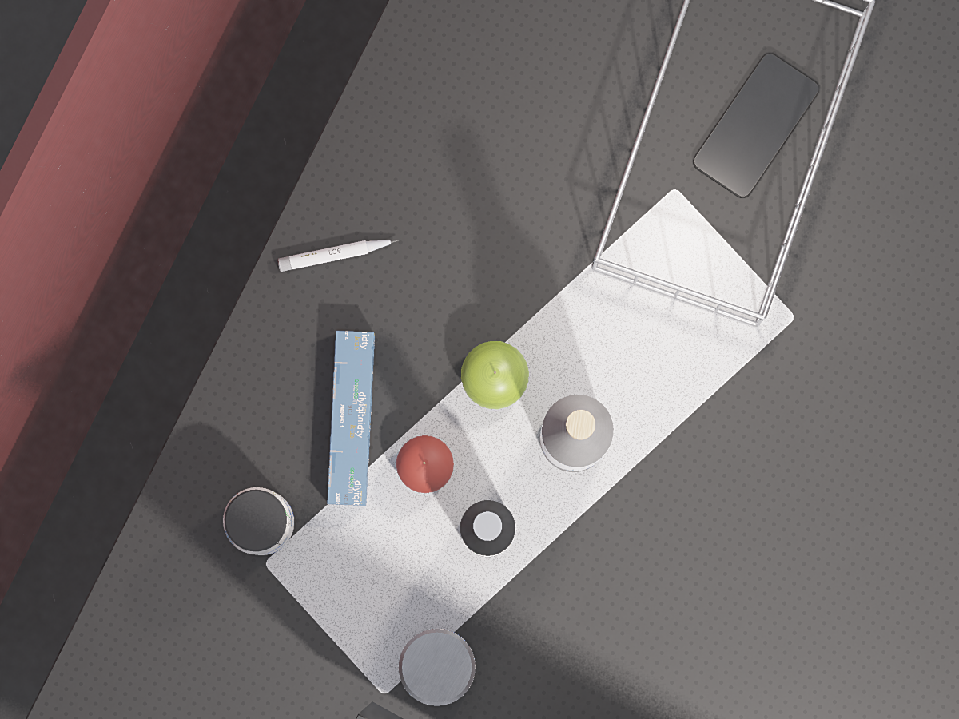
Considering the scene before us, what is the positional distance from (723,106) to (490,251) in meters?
0.31

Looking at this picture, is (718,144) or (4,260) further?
(718,144)

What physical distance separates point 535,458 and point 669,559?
0.615ft

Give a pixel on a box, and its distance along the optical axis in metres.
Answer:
(351, 418), 3.595 metres

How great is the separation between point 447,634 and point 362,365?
1.027 ft

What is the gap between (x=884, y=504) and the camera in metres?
3.62

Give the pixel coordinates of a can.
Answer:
(436, 667)

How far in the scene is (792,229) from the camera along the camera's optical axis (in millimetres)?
3549

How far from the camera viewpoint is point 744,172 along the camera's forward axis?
3642 mm

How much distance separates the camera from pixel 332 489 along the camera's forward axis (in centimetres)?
358.9

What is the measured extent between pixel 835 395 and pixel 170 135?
847 millimetres

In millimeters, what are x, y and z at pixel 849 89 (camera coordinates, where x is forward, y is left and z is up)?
(3657, -418, 305)

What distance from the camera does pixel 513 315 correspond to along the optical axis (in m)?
3.64

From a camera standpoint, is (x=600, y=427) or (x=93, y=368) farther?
(x=93, y=368)

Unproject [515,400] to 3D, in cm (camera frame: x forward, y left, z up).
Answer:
(358.8, -3.9, -4.6)

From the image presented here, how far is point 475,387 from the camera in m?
3.57

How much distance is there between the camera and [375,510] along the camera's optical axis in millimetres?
3625

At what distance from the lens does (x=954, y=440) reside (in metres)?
3.63

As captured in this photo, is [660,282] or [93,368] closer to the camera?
[660,282]
